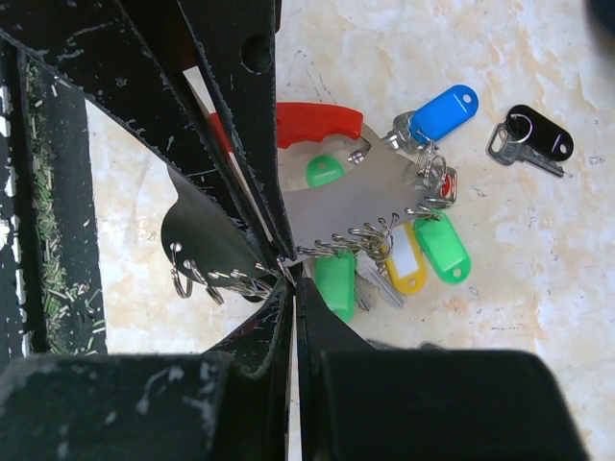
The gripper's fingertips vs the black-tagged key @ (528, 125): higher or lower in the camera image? Lower
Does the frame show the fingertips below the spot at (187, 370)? No
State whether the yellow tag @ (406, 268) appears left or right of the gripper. Right
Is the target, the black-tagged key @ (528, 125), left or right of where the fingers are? Right
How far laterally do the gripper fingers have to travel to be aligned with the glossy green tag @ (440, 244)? 0.08 m right
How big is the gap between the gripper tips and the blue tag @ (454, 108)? 0.15 m
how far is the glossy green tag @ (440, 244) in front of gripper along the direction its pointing 0.06 m
